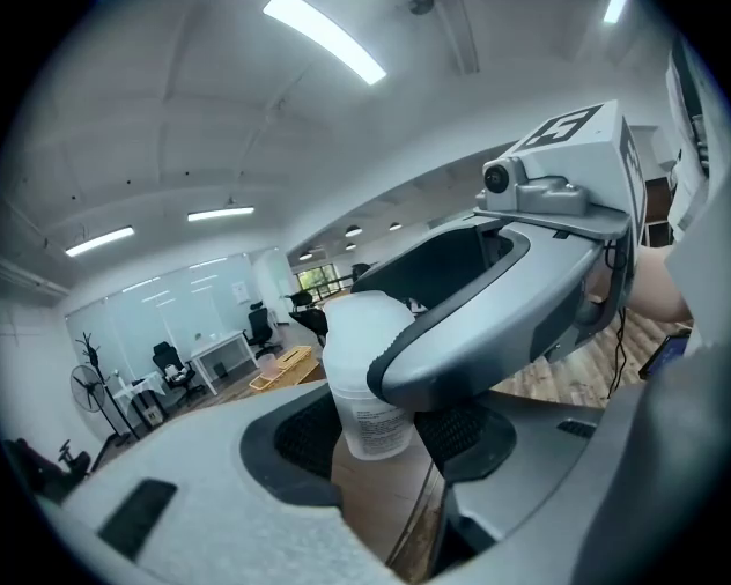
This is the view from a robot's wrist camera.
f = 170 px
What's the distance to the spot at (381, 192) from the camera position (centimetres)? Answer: 257.4 centimetres
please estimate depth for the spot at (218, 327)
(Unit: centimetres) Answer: 305.7 centimetres
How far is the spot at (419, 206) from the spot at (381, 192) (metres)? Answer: 4.149 metres
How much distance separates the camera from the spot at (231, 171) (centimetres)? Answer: 251.9 centimetres
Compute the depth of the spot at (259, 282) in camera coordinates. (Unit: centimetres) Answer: 418.5 centimetres
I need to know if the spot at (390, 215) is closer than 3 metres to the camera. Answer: No
